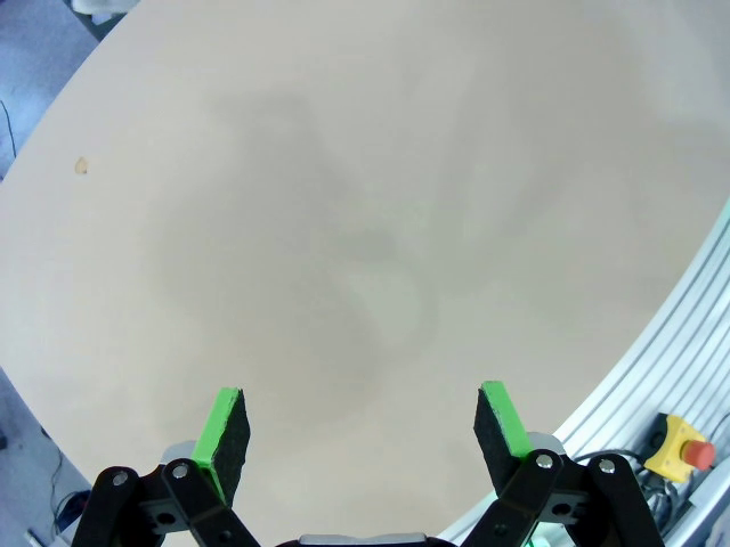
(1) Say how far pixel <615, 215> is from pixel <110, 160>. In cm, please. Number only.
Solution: 46.3
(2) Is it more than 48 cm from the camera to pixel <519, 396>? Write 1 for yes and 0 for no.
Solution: 0
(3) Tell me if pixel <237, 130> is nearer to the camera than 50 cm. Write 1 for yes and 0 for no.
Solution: 1
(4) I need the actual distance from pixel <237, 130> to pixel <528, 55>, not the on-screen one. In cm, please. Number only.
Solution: 26.5
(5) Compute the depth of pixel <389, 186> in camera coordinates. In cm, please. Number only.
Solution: 32.2
